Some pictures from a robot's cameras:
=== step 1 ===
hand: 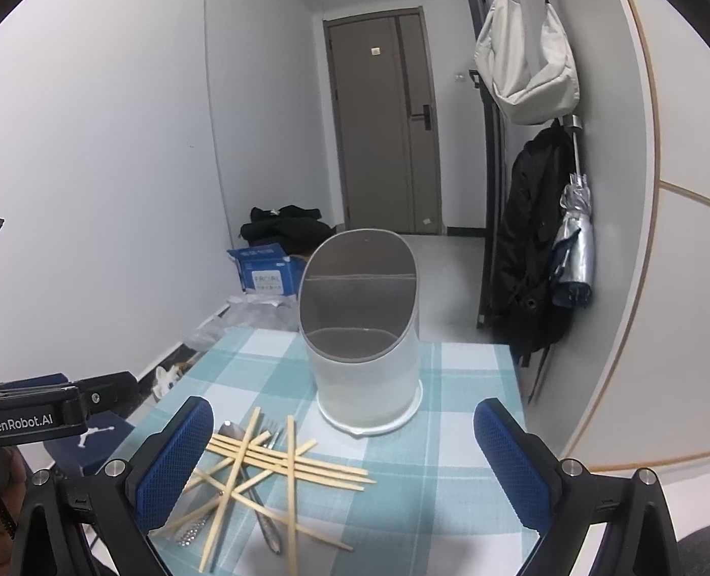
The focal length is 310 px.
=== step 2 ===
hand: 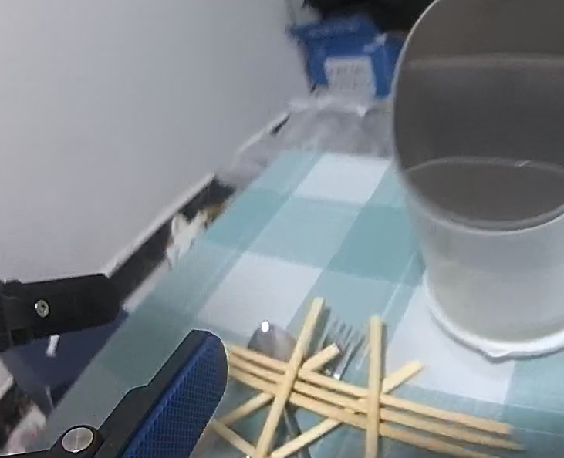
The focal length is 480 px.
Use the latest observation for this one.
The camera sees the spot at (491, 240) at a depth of 7 inches.
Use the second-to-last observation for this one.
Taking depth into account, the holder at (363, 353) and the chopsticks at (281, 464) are 5 inches apart.
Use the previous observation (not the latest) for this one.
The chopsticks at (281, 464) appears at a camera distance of 10 inches.
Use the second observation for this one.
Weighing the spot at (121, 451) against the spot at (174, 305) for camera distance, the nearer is the spot at (121, 451).
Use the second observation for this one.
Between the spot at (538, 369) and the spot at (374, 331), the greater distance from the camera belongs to the spot at (374, 331).
